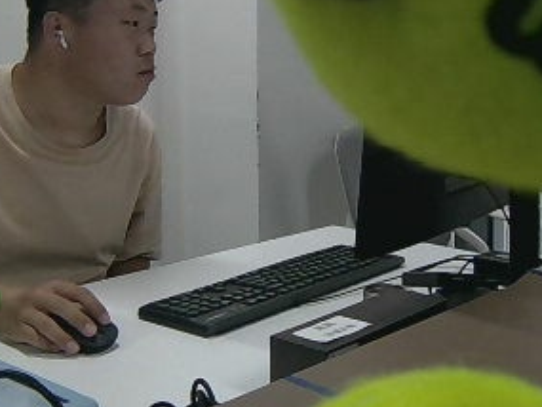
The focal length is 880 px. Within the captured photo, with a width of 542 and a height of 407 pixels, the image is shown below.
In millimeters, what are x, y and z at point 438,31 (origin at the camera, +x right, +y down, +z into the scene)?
(15, -16, 79)

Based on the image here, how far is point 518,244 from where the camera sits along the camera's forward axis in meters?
1.139

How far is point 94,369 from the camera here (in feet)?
3.488

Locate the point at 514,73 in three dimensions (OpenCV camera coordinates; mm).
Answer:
(23, -12, 80)

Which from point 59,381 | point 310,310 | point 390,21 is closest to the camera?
point 390,21

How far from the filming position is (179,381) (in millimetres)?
1014

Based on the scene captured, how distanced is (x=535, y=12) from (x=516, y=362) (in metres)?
0.732

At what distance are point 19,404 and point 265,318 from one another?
15.22 inches

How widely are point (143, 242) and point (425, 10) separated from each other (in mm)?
1469

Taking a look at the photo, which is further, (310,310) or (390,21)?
(310,310)

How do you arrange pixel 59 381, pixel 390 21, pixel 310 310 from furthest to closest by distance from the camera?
pixel 310 310
pixel 59 381
pixel 390 21

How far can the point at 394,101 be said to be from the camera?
88 mm

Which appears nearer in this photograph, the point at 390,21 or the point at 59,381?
the point at 390,21

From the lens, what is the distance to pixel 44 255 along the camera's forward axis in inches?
54.92

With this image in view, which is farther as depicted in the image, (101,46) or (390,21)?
(101,46)

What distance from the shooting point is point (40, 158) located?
1355 millimetres

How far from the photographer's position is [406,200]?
1038 mm

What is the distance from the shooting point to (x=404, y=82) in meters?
0.085

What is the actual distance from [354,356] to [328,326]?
186 millimetres

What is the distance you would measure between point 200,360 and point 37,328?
0.201m

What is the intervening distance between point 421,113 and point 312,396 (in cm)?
64.8

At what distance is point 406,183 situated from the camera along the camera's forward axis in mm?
1032

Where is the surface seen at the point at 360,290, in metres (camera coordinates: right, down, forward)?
(0.133, 0.129, 1.322)
